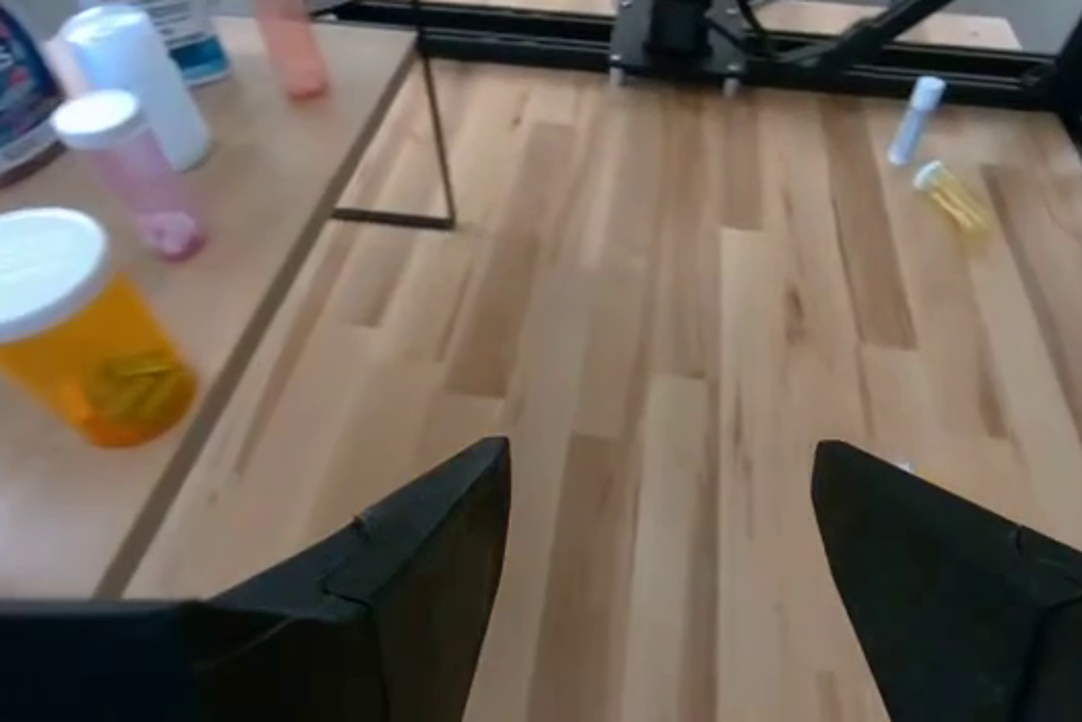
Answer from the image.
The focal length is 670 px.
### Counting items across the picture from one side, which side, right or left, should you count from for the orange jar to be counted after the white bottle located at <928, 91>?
Right.

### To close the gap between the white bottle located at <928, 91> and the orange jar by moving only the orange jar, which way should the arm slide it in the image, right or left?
Right.

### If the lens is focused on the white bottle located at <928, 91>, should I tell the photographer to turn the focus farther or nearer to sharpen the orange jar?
Nearer.

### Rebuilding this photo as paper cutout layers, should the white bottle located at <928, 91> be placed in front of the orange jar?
No.

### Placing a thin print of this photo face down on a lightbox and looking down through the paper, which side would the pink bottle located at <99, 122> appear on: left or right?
Right.

